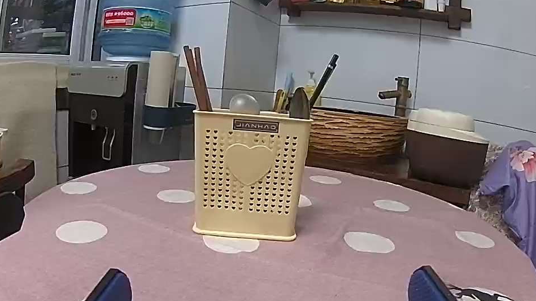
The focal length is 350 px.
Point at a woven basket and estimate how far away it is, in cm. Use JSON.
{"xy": [345, 134], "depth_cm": 94.6}
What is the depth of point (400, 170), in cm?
93.7
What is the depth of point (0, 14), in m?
0.76
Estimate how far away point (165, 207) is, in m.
0.51
